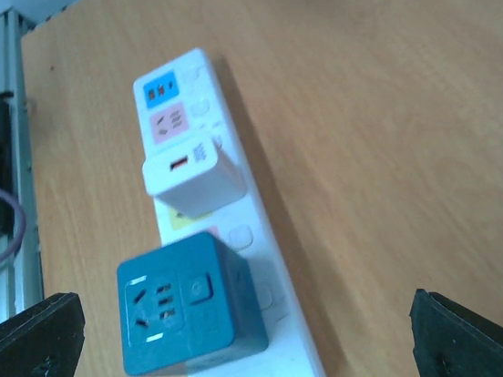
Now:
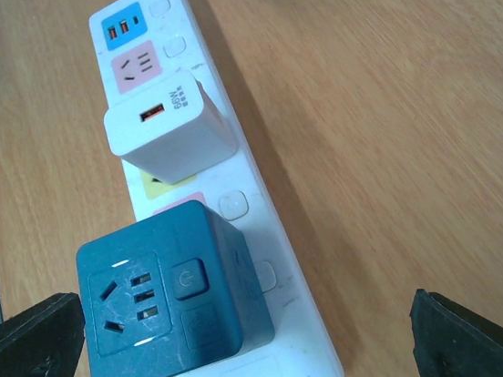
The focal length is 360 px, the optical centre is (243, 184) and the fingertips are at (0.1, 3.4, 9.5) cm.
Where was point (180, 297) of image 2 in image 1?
[192, 302]
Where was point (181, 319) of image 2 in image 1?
[192, 318]
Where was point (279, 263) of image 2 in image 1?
[275, 285]
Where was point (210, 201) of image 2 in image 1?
[223, 233]
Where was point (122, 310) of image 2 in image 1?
[149, 310]
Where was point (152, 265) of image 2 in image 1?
[172, 278]
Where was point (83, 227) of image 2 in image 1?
[118, 252]
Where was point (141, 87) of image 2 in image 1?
[172, 141]
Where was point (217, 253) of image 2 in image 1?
[221, 271]
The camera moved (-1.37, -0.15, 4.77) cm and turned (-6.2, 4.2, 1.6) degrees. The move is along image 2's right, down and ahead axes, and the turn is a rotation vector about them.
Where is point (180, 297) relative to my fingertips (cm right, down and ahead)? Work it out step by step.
Same point in image 1: (192, 302)
Lens distortion: small
Without the rotation = (192, 302) rotated by (6.2, -4.2, -1.6) degrees = (169, 263)
Parallax in y = 263 − 297 = -34 px
Pixels from centre = 263 − 184 = 79 px
Depth = (focal length × move down − pixels from centre × move ahead) / parallax = (360 × (-0.15) − 79 × 4.77) / (-34) = (-54 − 376.83) / (-34) = -430.83 / (-34) = 12.7 cm
Right of the camera = (x − centre x) × depth / focal length = (180 − 243) × 12.7 / 360 = -2.2 cm
Down from the camera = (y − centre y) × depth / focal length = (297 − 184) × 12.7 / 360 = 4.0 cm
From the fingertips = (right, down, depth) − fingertips = (-2.2, 4.0, 12.7) − (0.1, 3.4, 9.5) = (-2.3, 0.6, 3.2) cm
Between the fingers? no
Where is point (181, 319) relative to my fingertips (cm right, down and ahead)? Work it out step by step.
Same point in image 1: (192, 318)
Lens distortion: small
Without the rotation = (192, 318) rotated by (6.2, -4.2, -1.6) degrees = (170, 278)
Parallax in y = 278 − 319 = -41 px
Pixels from centre = 278 − 184 = 94 px
Depth = (focal length × move down − pixels from centre × move ahead) / parallax = (360 × (-0.15) − 94 × 4.77) / (-41) = (-54 − 448.38) / (-41) = -502.38 / (-41) = 12.3 cm
Right of the camera = (x − centre x) × depth / focal length = (181 − 243) × 12.3 / 360 = -2.1 cm
Down from the camera = (y − centre y) × depth / focal length = (319 − 184) × 12.3 / 360 = 4.6 cm
From the fingertips = (right, down, depth) − fingertips = (-2.1, 4.6, 12.3) − (0.1, 3.4, 9.5) = (-2.2, 1.2, 2.8) cm
Between the fingers? no
